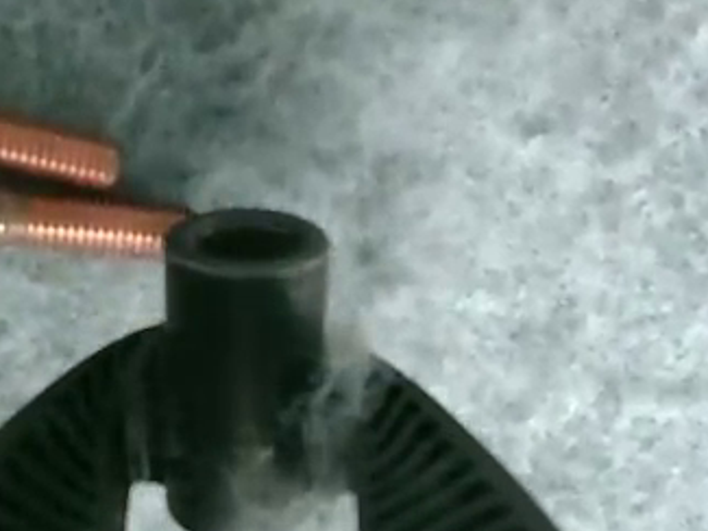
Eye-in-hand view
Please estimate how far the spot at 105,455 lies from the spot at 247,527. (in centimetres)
Best guess: 1.9 cm.
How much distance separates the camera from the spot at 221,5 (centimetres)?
Around 15.6 cm.
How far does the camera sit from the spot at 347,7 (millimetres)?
Somewhere near 161 mm.
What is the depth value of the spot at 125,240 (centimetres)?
Looks like 15.0 cm.
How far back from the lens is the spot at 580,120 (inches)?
Around 6.7 in.
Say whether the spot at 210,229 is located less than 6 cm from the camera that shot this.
No
